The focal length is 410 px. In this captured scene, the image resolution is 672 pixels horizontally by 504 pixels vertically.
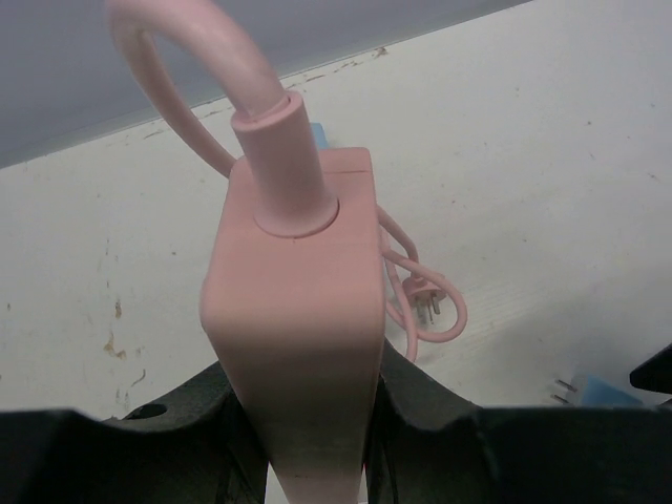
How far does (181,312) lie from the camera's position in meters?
0.360

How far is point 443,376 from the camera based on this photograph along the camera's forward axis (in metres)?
0.334

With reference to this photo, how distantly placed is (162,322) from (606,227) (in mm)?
415

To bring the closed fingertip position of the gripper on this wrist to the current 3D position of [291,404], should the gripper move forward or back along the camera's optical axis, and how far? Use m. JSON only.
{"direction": "back", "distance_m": 0.066}

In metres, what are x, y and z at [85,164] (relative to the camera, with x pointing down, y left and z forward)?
(-0.095, 0.269, 0.424)

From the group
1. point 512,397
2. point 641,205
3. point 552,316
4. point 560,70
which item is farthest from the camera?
point 560,70

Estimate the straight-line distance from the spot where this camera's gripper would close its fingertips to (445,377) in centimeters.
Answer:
22.0

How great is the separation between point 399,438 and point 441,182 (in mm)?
363

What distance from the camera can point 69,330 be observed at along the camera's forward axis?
35.7 centimetres

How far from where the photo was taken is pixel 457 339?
1.131 ft

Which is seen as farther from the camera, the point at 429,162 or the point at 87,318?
the point at 429,162

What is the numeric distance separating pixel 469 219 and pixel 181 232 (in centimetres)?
27.5

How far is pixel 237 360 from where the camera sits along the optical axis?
69 millimetres

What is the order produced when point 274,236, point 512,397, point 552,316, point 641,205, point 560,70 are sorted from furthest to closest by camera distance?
point 560,70 → point 641,205 → point 552,316 → point 512,397 → point 274,236

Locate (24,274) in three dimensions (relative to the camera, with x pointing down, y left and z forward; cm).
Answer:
(1.8, 29.8, 37.9)

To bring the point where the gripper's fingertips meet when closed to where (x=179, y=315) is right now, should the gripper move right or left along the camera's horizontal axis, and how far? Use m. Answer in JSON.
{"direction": "left", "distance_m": 0.136}

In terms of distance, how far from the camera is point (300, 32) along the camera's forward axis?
18.14 inches

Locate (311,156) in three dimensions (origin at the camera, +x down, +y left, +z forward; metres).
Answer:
(-0.016, 0.005, 0.067)

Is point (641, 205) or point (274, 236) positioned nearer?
point (274, 236)

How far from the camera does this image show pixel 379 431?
90mm

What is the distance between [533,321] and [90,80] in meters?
0.490

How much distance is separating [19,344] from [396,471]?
0.408 m

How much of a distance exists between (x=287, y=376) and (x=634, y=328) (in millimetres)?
376

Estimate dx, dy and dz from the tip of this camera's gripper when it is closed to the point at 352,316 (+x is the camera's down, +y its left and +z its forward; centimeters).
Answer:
(-1.5, -1.0, -8.4)

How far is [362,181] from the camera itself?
8.1 centimetres

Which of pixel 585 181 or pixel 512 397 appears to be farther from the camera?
pixel 585 181

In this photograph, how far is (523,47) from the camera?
0.467m
